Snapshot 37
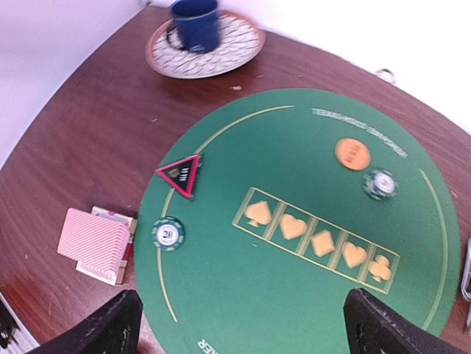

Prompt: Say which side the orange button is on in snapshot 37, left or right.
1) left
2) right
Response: 2)

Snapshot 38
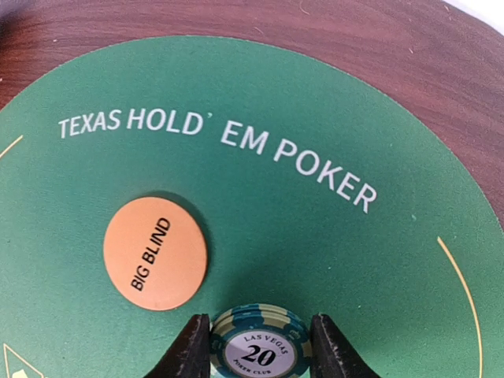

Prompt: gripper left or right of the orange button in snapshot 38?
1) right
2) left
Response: 1)

